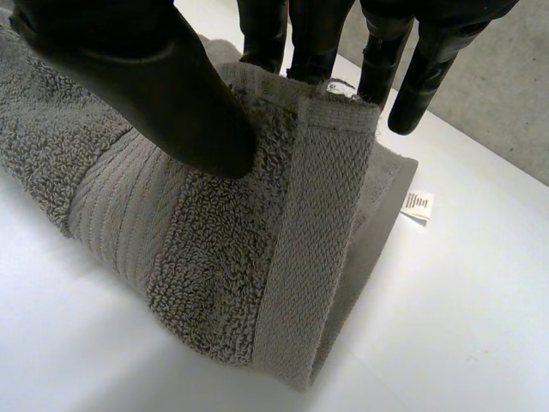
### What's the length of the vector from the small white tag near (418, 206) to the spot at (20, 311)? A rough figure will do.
0.29 m.

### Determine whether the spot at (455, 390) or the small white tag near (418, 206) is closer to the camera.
The spot at (455, 390).

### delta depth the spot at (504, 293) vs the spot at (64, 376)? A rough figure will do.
0.13 m.

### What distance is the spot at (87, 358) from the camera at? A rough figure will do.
0.13 m.

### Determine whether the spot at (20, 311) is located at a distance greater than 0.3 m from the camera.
No.

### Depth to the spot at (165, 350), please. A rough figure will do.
0.14 m.

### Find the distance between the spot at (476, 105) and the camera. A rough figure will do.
0.56 m.

